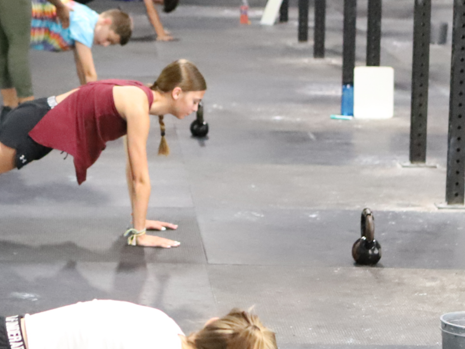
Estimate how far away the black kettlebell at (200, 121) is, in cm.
816.4
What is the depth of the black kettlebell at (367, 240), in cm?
552.7
